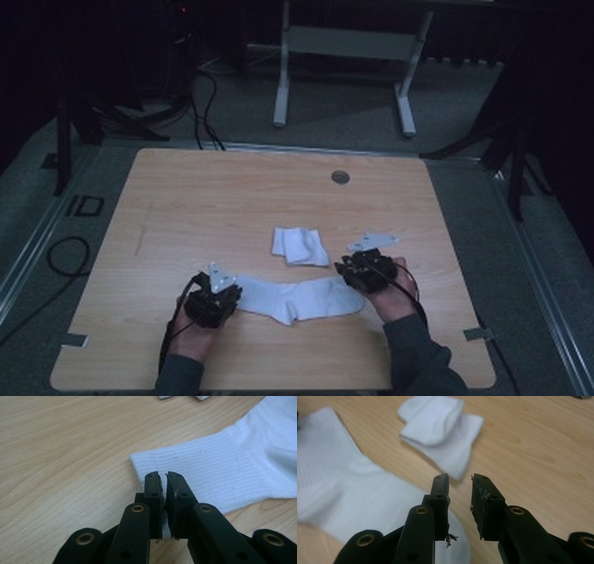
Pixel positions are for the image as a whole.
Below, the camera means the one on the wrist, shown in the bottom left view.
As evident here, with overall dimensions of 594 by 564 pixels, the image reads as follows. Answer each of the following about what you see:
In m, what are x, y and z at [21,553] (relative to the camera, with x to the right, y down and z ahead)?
(-0.088, 0.051, 0.105)

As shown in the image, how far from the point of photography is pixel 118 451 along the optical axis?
14.2 cm

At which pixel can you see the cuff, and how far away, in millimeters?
(196,469), 129 millimeters

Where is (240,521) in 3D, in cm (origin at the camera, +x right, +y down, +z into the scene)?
(6.7, 3.1, 11.1)

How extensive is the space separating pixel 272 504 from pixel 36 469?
0.650ft

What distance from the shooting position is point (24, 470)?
134mm

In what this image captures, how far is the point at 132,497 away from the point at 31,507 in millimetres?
81

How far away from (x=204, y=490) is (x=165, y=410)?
100mm

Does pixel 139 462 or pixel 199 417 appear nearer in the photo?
pixel 139 462

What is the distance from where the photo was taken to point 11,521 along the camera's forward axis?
0.115 metres

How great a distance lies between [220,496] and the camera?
0.390 ft

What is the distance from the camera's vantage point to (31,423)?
0.525 ft

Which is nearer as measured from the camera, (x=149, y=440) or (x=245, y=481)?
(x=245, y=481)

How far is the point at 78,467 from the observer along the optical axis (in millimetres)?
135

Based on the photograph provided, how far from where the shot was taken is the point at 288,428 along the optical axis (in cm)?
14.7

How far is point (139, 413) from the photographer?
0.164m

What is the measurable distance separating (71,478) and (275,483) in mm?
169

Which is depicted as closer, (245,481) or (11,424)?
(245,481)
